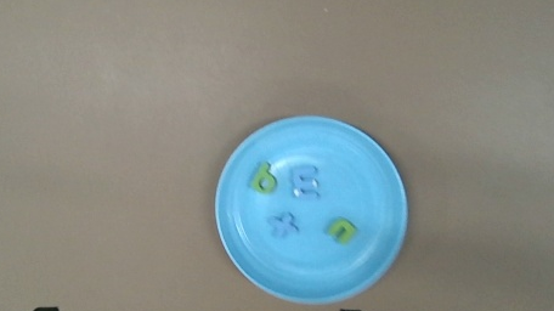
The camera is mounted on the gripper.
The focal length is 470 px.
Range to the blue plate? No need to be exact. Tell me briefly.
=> From the lens, the blue plate is about 0.52 m away.
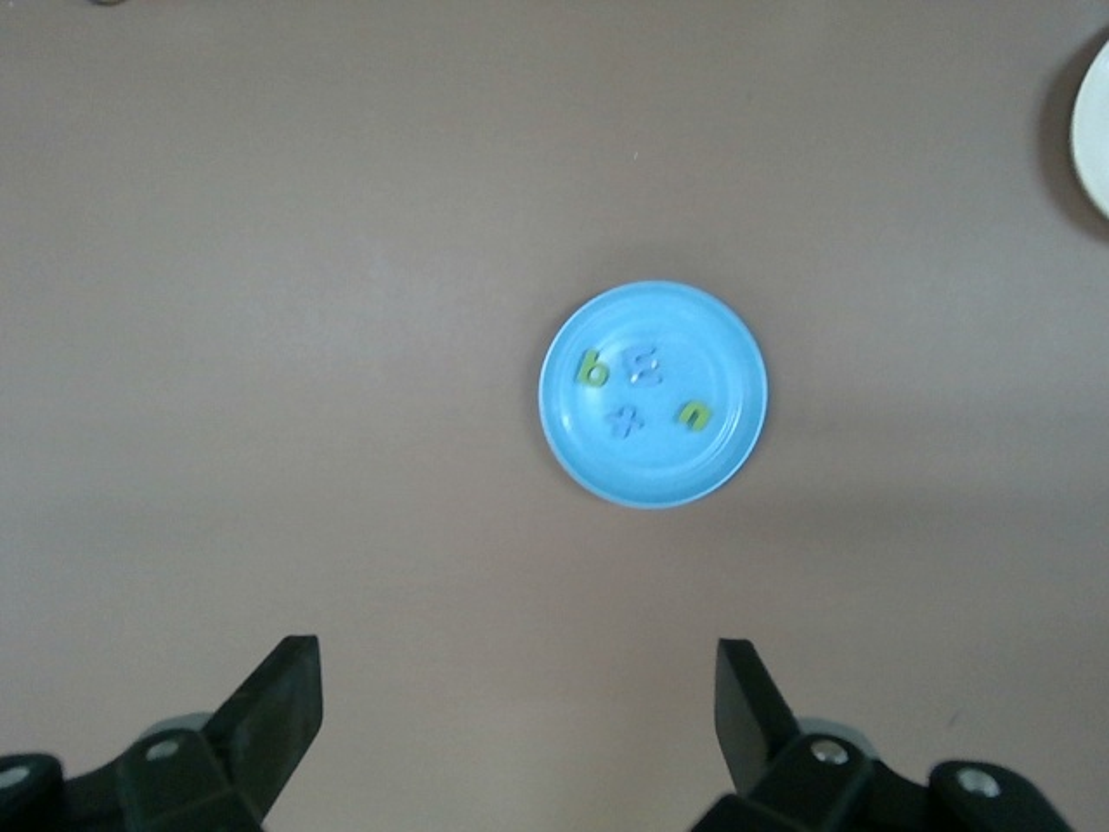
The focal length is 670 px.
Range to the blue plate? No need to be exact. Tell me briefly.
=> From the lens, the blue plate is about 0.61 m away.
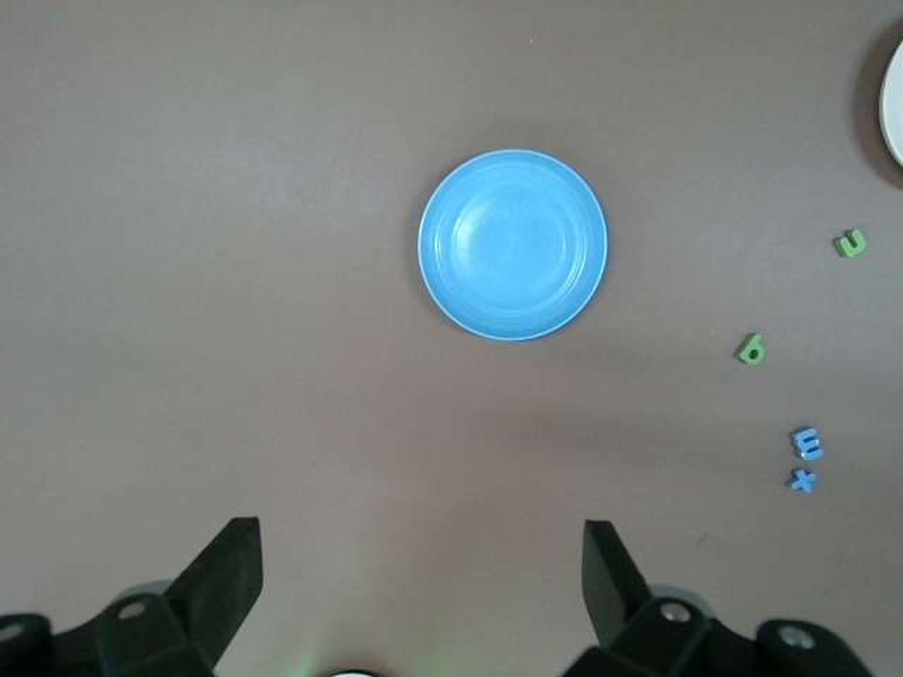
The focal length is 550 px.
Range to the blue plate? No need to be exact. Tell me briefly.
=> From the lens, the blue plate is about 0.60 m away.
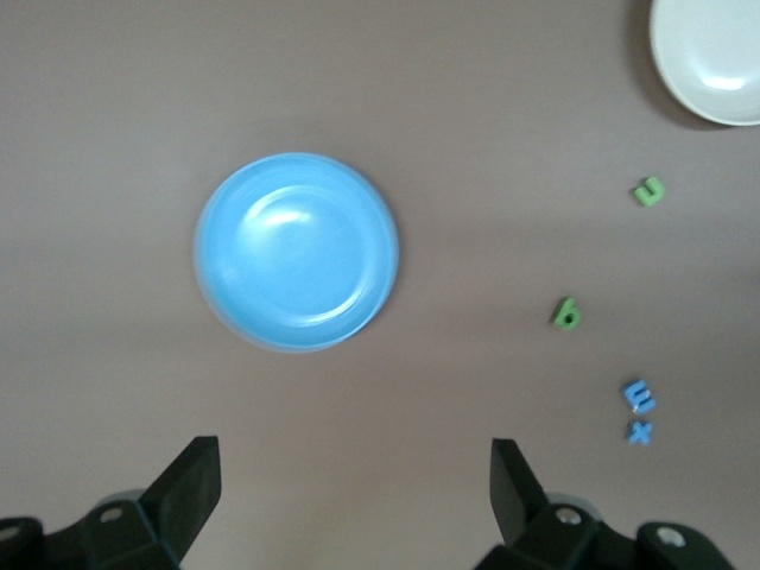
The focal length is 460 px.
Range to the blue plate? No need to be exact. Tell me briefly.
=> From the lens, the blue plate is about 0.48 m away.
